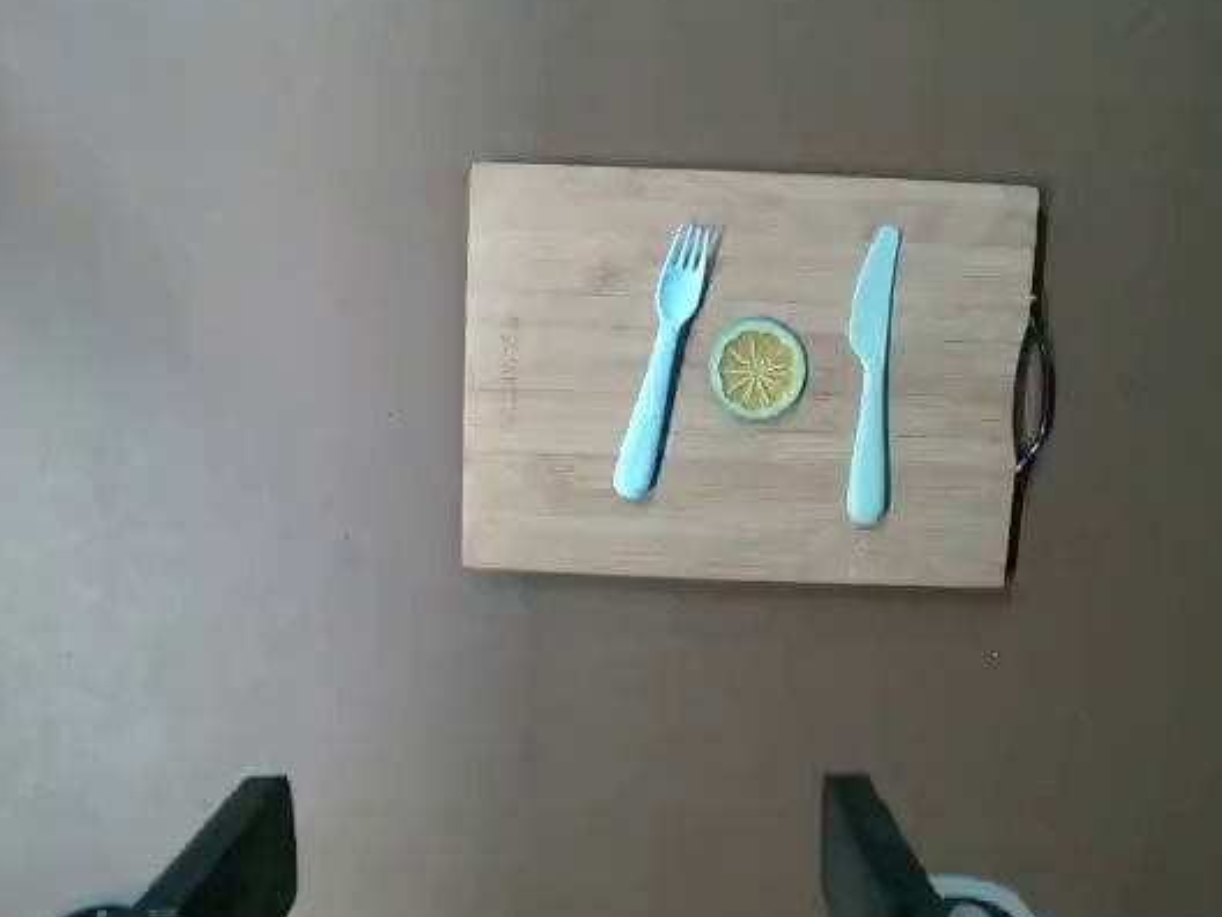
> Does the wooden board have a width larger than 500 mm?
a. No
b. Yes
a. No
